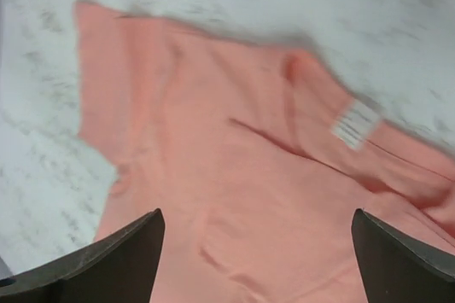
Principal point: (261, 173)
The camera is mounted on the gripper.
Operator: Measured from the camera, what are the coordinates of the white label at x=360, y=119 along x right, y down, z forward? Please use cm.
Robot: (7.4, -4.0, 24.8)
